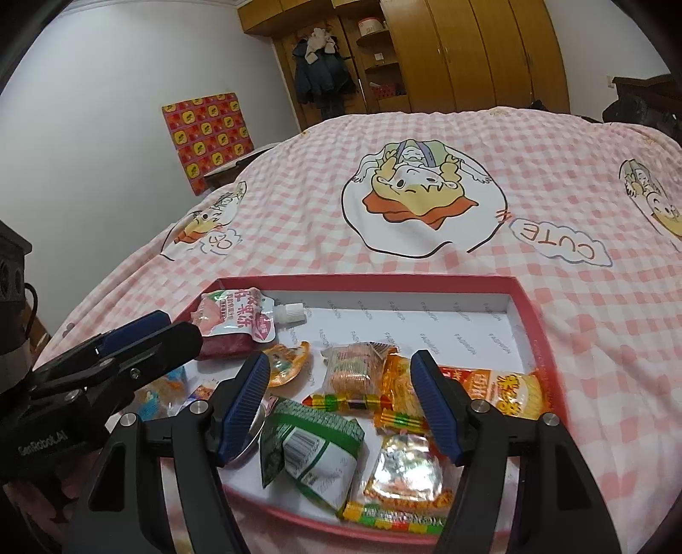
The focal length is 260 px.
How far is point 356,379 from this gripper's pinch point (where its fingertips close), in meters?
0.03

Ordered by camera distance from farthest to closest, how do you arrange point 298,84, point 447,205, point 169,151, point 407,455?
point 298,84
point 169,151
point 447,205
point 407,455

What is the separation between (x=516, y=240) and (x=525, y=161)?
0.25 metres

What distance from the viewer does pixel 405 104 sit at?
203.4cm

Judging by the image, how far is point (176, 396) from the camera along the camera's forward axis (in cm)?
16.0

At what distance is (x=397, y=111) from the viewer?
6.959 feet

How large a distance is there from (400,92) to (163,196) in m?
2.35

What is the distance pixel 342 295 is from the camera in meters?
0.23

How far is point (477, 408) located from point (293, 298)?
0.649 ft

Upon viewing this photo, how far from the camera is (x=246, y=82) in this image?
1945mm

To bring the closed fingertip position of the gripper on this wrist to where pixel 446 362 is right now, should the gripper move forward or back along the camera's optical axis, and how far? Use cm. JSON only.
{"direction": "forward", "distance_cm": 3.9}

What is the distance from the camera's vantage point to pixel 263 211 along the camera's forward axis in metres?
0.50

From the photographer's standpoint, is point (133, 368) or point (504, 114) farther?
point (504, 114)

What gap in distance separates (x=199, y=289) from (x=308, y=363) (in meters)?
0.23

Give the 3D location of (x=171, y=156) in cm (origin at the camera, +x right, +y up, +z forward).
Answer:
(-121.6, 92.5, 141.4)

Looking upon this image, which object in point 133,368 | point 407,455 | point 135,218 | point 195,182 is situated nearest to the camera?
point 133,368

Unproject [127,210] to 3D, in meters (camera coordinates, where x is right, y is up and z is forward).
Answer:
(-1.340, 0.470, 1.188)

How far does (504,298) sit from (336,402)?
14.8 cm

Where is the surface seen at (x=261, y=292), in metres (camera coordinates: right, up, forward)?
(-0.079, -0.007, 0.251)

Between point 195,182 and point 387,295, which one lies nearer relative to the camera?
point 387,295

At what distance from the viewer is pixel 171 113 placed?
1.31 m

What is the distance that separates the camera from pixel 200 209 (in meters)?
0.67

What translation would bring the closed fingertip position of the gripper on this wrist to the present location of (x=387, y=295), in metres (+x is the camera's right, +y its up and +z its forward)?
(0.037, 0.028, 0.086)

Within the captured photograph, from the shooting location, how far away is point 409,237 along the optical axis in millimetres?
303

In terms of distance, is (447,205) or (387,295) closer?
(387,295)

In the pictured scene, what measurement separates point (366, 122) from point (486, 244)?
493mm

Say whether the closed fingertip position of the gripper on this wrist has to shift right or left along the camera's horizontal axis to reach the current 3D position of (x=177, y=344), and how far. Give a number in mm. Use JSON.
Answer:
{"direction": "left", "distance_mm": 75}
